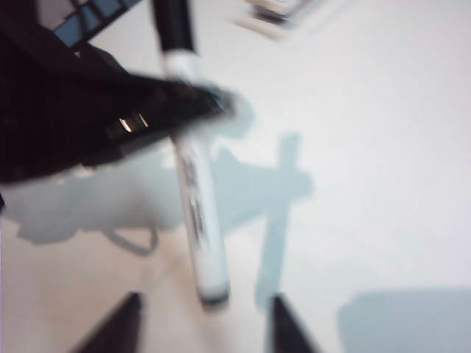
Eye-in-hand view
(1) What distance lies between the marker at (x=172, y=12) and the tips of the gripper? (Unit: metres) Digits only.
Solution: 0.111
